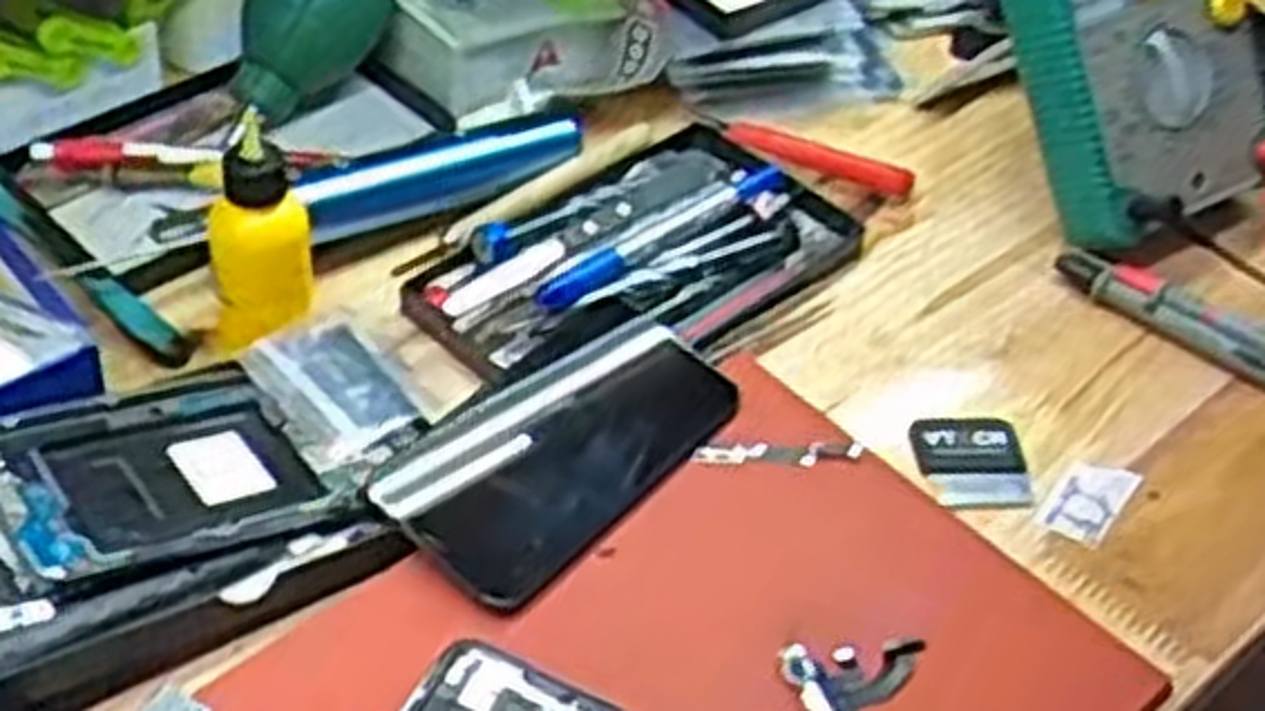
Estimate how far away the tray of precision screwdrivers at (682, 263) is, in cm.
67.8
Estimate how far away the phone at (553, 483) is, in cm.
59.4
